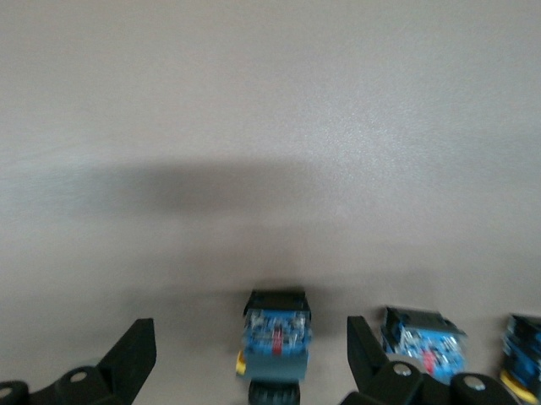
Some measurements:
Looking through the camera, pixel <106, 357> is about 0.115 meters away.
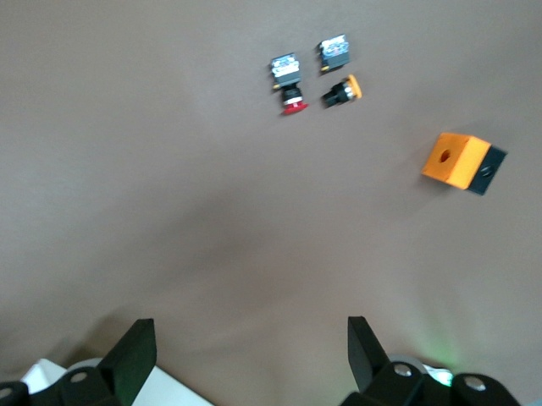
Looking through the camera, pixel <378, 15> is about 0.469 meters away.
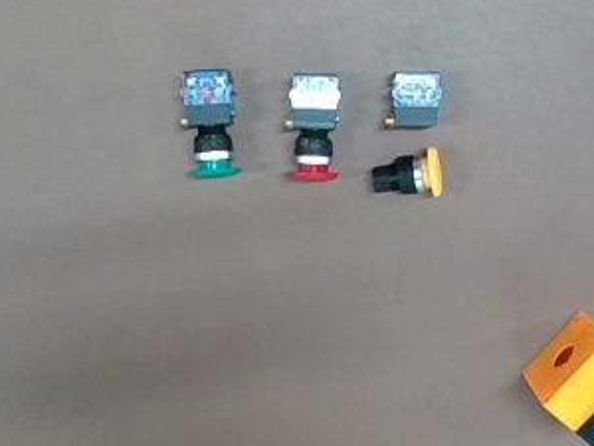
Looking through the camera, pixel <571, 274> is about 0.605 meters away.
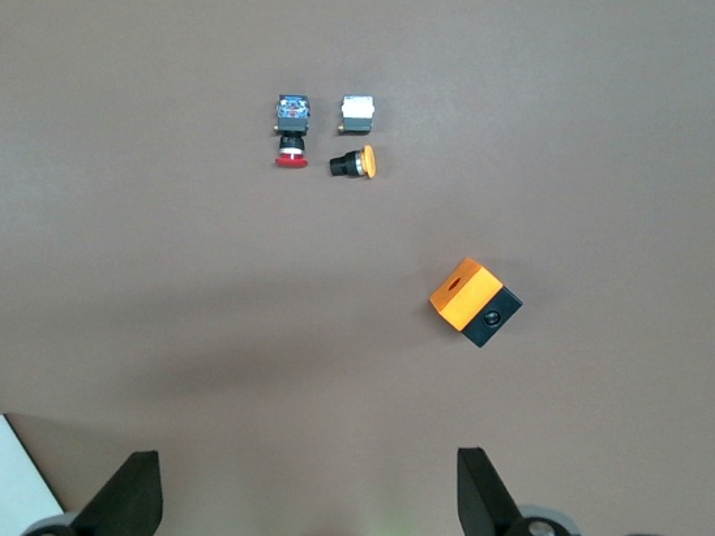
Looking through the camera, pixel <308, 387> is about 0.659 meters away.
